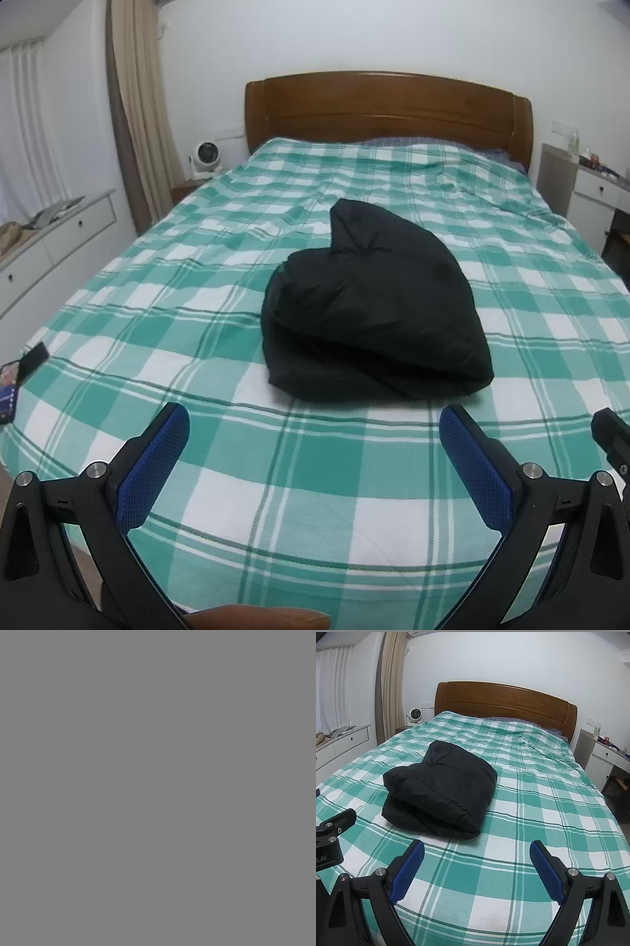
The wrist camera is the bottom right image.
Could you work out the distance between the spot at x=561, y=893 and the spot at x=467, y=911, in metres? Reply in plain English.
The Euclidean distance from the spot at x=561, y=893 to the spot at x=467, y=911 measures 0.261 m.
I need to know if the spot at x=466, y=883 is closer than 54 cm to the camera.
yes
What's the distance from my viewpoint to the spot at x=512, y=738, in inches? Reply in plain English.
Looking through the camera, the spot at x=512, y=738 is about 52.7 in away.
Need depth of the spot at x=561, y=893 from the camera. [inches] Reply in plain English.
The spot at x=561, y=893 sits 2.2 in from the camera.
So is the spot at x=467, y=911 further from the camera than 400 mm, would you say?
no
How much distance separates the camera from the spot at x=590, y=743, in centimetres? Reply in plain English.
The distance from the camera to the spot at x=590, y=743 is 129.0 cm.
